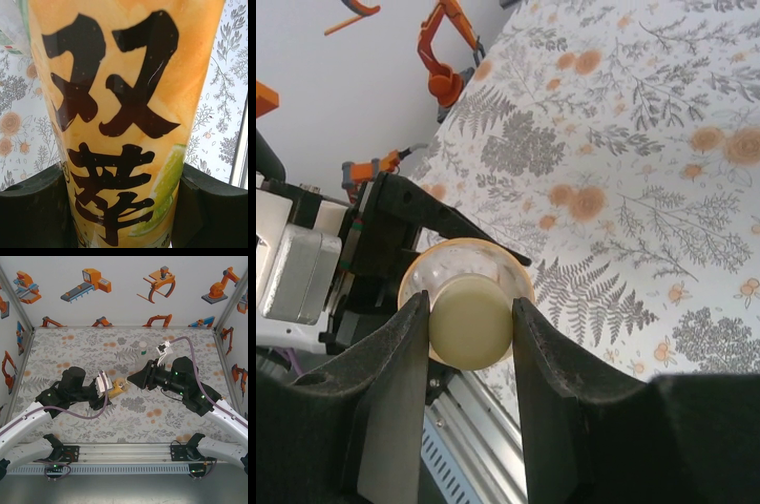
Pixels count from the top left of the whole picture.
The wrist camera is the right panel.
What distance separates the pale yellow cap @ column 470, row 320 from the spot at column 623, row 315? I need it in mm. 332 mm
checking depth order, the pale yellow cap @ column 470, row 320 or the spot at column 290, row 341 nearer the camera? the pale yellow cap @ column 470, row 320
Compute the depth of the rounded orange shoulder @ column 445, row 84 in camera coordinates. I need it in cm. 79.0 cm
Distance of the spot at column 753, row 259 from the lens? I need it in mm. 389 mm
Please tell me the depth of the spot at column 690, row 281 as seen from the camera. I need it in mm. 413 mm
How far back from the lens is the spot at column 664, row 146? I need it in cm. 47.7 cm
